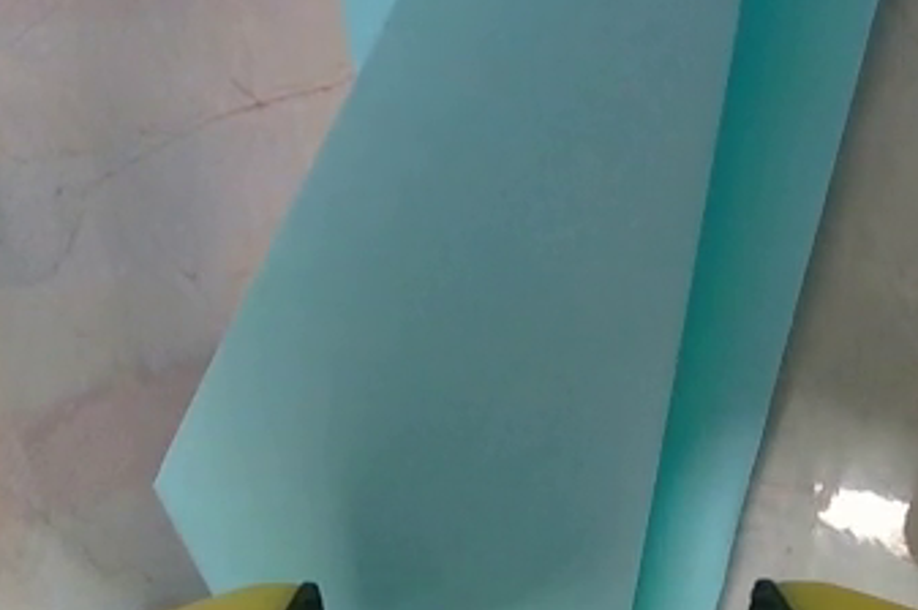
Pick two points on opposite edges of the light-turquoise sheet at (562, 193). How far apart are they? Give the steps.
True size: about 4.5 cm
Opposite edges: (334, 132), (805, 259)
Size in the image = sqrt((805 - 334)^2 + (259 - 132)^2) = 488 px
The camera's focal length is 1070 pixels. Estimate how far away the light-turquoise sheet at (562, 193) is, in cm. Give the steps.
Distance = focal length * true size / size in the image = 1070 * 4.5 / 488 = 9.9 cm
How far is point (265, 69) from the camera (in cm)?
15.5
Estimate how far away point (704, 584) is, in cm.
11.5
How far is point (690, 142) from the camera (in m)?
0.090
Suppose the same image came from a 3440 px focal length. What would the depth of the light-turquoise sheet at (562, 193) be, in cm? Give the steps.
Distance = focal length * true size / size in the image = 3440 * 4.5 / 488 = 31.7 cm
